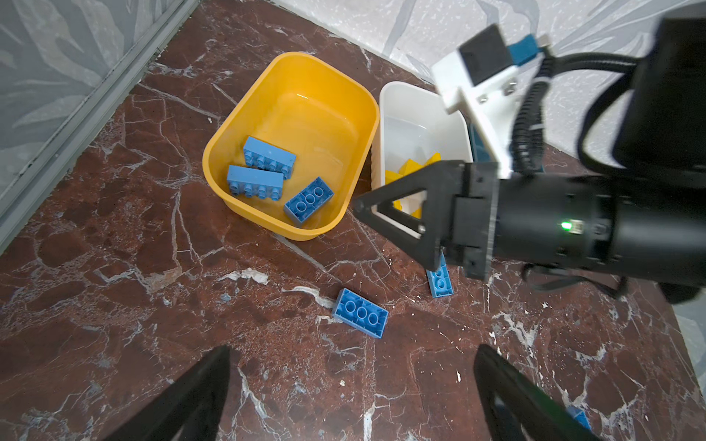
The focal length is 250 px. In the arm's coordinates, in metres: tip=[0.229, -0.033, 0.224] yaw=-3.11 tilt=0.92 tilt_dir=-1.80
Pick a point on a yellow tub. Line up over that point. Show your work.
Yellow tub: at (305, 109)
Spot straight below the gripper: (287, 345)
Gap right in the picture ≈ -0.005 m, after correcting for the viewing angle (in raw pixels, the point is right of the landing spot)
Gap up in the picture ≈ 0.325 m
Picture right, in the arm's axes = (cos(yaw), sin(yaw)) = (cos(-3.11), sin(-3.11)) = (-1.000, -0.032)
Picture up, in the arm's axes = (-sin(yaw), cos(yaw)) = (0.032, -1.000)
Move = gap right * picture right + gap up * picture up = -0.005 * (-1.000, -0.032) + 0.325 * (0.032, -1.000) = (0.015, -0.325) m
Goal = tip + move = (0.229, -0.033) + (0.015, -0.325) = (0.244, -0.358) m
Distance to move = sqrt(0.015^2 + (-0.325)^2) = 0.325 m
Lined up before moving (within 0.02 m)? 0.325 >= 0.02, so no
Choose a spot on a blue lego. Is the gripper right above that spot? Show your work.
Blue lego: at (266, 157)
Spot straight below the gripper: (287, 345)
Gap right in the picture ≈ -0.050 m
Gap up in the picture ≈ 0.207 m
Picture right, in the arm's axes = (cos(yaw), sin(yaw)) = (cos(-3.11), sin(-3.11)) = (-1.000, -0.032)
Picture up, in the arm's axes = (-sin(yaw), cos(yaw)) = (0.032, -1.000)
Move = gap right * picture right + gap up * picture up = -0.050 * (-1.000, -0.032) + 0.207 * (0.032, -1.000) = (0.057, -0.205) m
Goal = tip + move = (0.229, -0.033) + (0.057, -0.205) = (0.286, -0.238) m
Distance to move = sqrt(0.057^2 + (-0.205)^2) = 0.213 m
Lined up (within 0.02 m)? 0.213 >= 0.02, so no
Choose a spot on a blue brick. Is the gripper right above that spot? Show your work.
Blue brick: at (359, 313)
Spot straight below the gripper: (287, 345)
Gap right in the picture ≈ 0.083 m
Gap up in the picture ≈ 0.034 m
Picture right, in the arm's axes = (cos(yaw), sin(yaw)) = (cos(-3.11), sin(-3.11)) = (-1.000, -0.032)
Picture up, in the arm's axes = (-sin(yaw), cos(yaw)) = (0.032, -1.000)
Move = gap right * picture right + gap up * picture up = 0.083 * (-1.000, -0.032) + 0.034 * (0.032, -1.000) = (-0.082, -0.037) m
Goal = tip + move = (0.229, -0.033) + (-0.082, -0.037) = (0.147, -0.070) m
Distance to move = sqrt((-0.082)^2 + (-0.037)^2) = 0.090 m
Lined up (within 0.02 m)? 0.090 >= 0.02, so no
